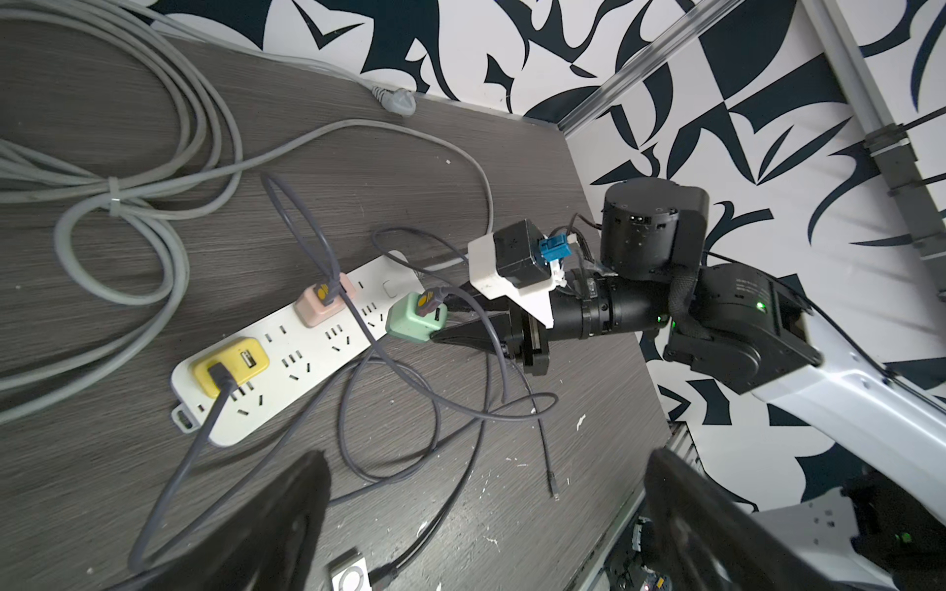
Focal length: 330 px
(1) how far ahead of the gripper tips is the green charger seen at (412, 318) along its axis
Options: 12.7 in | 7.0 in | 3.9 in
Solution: 7.0 in
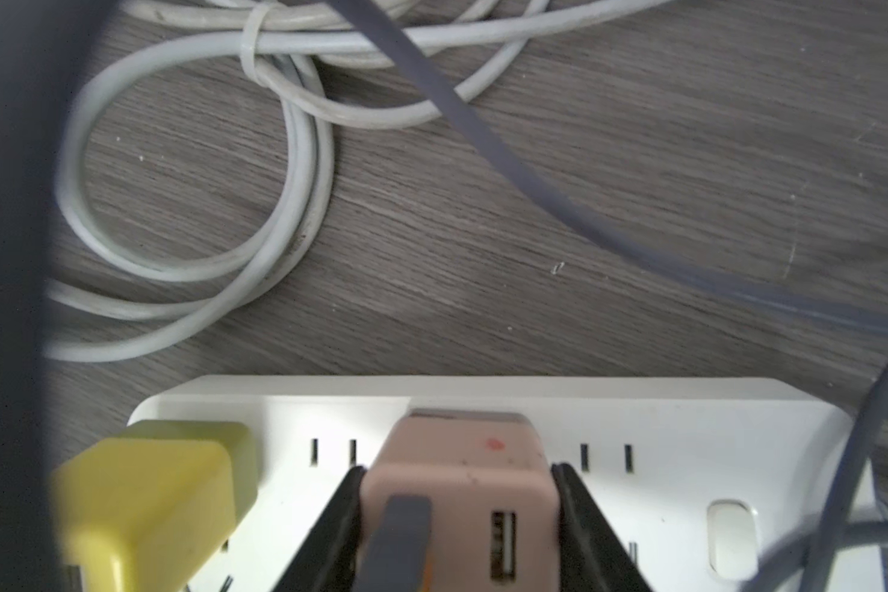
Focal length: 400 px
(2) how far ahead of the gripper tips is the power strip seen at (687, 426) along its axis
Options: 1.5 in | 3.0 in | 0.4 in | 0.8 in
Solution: 0.8 in
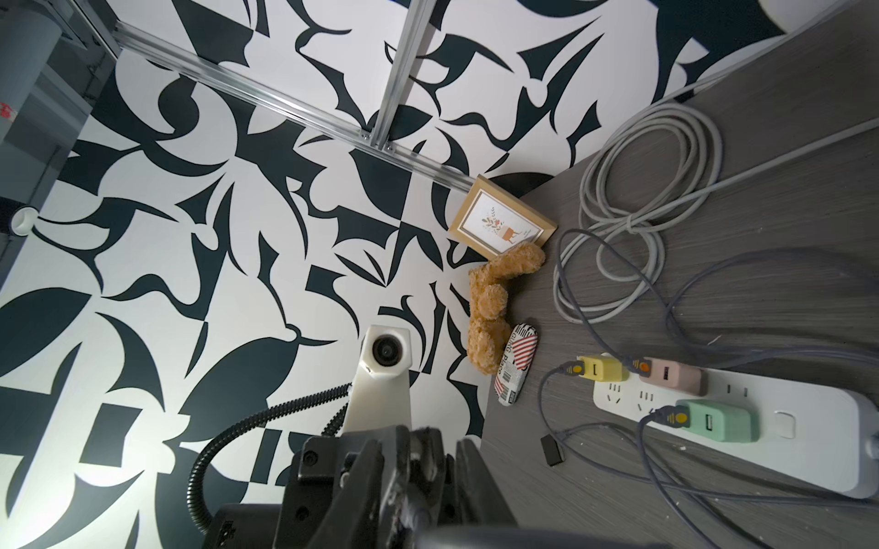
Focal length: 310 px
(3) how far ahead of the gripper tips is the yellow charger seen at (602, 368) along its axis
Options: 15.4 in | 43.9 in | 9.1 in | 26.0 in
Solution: 9.1 in
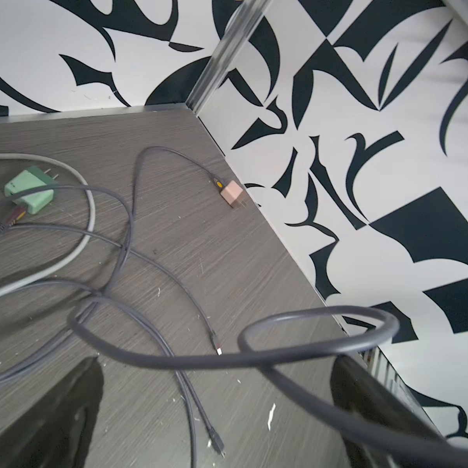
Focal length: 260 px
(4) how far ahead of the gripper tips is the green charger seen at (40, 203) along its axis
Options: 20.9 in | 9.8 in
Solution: 9.8 in
